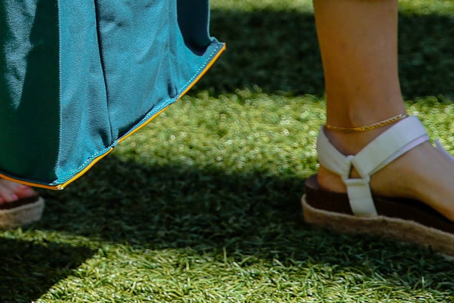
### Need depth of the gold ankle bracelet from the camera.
169 cm

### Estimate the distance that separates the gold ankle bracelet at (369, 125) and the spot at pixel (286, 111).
25 cm

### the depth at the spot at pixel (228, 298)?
161 cm

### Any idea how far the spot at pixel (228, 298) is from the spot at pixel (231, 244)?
9 cm

